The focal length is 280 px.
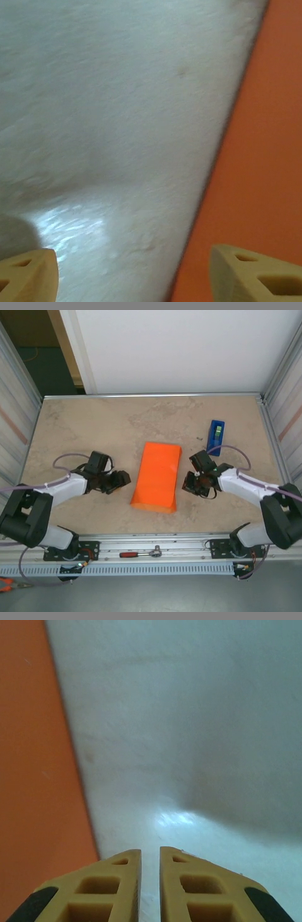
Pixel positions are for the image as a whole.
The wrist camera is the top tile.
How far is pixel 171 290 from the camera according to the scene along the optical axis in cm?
15.0

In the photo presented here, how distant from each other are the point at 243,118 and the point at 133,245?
8.0cm

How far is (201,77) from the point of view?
0.127m

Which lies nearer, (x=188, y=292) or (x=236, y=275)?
(x=236, y=275)

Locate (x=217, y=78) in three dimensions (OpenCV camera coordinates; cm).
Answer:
(3.1, -3.4, 13.4)

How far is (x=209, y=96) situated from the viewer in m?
0.133

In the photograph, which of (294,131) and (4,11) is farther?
(294,131)

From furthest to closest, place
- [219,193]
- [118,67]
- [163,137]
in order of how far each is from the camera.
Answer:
[219,193] > [163,137] > [118,67]

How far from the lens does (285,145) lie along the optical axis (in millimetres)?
123

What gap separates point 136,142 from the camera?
0.364ft

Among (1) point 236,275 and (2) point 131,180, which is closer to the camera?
(1) point 236,275

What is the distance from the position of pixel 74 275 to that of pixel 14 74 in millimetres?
77

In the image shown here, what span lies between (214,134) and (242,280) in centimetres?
8.4

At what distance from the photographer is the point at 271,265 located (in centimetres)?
7.6

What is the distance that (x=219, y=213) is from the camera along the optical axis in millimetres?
138

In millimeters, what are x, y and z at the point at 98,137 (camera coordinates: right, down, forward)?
(-19, -5, 99)

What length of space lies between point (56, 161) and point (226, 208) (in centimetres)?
8.4

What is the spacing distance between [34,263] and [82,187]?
3.1cm

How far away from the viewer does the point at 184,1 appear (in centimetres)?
11.1

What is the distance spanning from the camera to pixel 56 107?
0.087 metres

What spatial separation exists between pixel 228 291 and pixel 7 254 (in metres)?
0.069

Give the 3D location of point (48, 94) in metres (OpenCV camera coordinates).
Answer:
(-0.032, -0.017, 0.085)

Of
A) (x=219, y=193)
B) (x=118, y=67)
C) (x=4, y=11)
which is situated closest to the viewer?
(x=4, y=11)
